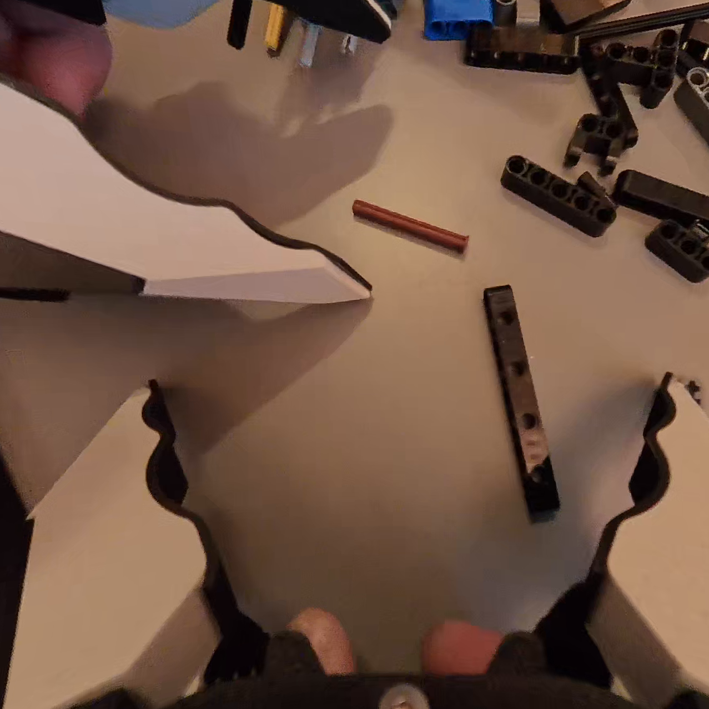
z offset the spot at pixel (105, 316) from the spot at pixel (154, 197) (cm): 5.6
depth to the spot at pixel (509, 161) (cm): 14.6
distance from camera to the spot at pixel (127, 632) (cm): 6.1
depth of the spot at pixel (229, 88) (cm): 17.4
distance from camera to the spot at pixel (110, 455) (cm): 9.6
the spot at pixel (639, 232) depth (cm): 14.3
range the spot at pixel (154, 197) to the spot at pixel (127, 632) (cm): 8.1
